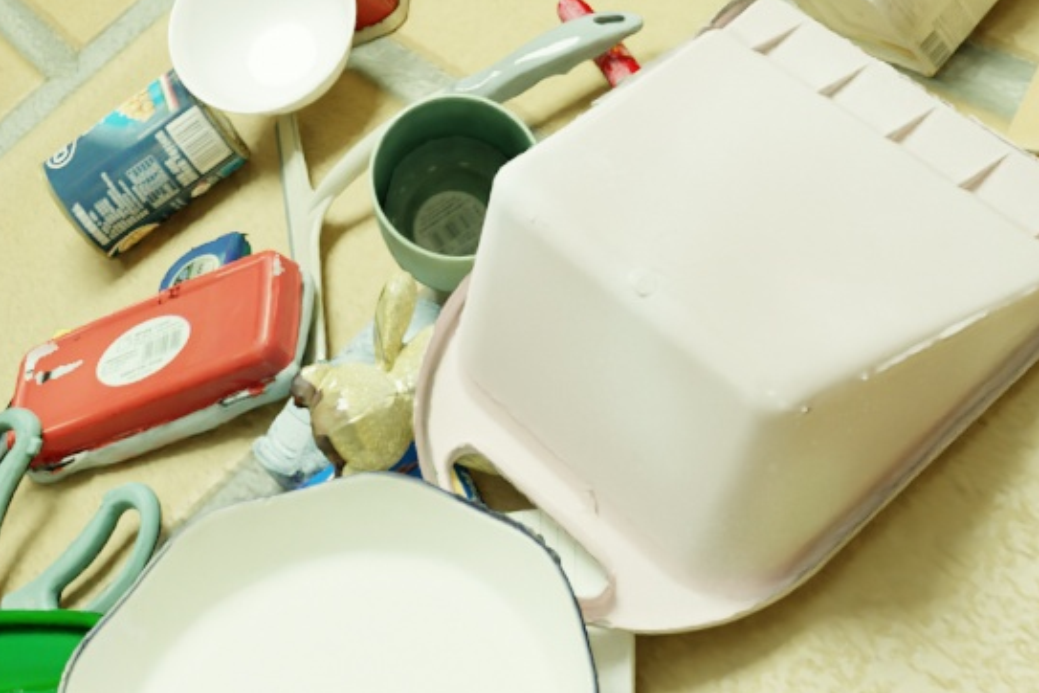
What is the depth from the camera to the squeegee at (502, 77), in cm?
97.7
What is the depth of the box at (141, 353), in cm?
96.6
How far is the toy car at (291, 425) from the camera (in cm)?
88.4
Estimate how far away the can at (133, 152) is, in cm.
109.3
